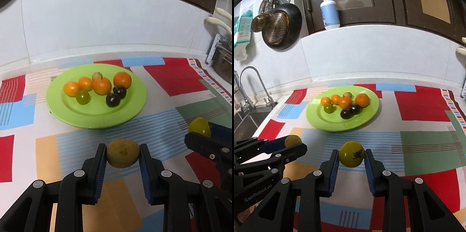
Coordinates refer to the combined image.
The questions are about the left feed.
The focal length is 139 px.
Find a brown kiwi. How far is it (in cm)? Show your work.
Position in the image: (122, 152)
Opposite edges: (106, 153), (139, 153)
Apparent size = 139 − 106 = 33 px
True size ≈ 2.6 cm
Depth = focal length × true size / apparent size = 139 × 2.6 / 33 = 11.0 cm
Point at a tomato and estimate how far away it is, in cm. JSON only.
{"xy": [199, 127], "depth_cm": 13.1}
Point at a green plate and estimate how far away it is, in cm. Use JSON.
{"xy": [70, 107], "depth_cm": 25.9}
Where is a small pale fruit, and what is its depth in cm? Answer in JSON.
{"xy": [97, 75], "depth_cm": 31.4}
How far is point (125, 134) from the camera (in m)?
0.241
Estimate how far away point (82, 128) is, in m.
0.239
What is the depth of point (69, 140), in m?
0.219
